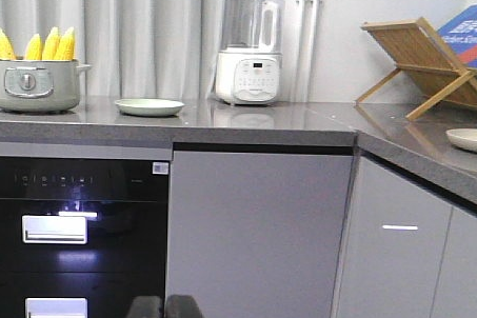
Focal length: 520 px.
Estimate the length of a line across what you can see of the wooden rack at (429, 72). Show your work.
Physical span ≈ 21.8 cm
Edges: (429, 109), (431, 26)
Span in pixels = √((431 − 429)² + (109 − 26)²) = 83 px
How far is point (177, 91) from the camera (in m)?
1.835
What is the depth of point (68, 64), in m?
1.355
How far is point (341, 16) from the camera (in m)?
1.821
